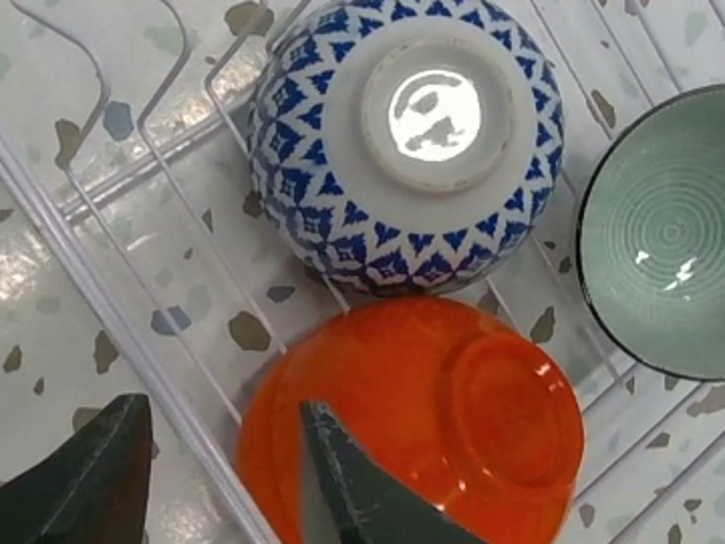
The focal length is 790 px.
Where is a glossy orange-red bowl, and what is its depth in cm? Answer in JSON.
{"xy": [462, 408], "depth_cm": 23.2}
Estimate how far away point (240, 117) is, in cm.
32.4
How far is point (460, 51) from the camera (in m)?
0.246
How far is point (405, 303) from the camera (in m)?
0.266
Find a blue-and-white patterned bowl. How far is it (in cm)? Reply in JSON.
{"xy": [407, 119], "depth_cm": 24.6}
